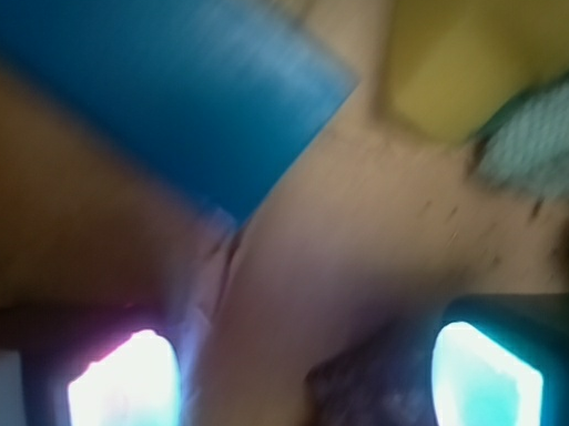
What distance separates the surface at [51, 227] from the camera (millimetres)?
65 millimetres.

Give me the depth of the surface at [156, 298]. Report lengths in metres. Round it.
Maybe 0.07 metres.

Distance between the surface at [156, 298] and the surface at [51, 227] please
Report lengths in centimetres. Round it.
2 centimetres or so.

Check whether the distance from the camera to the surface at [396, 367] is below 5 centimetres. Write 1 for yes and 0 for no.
0

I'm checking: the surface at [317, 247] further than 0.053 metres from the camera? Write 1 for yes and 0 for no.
1

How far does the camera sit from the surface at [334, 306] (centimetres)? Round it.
The depth is 8 centimetres.

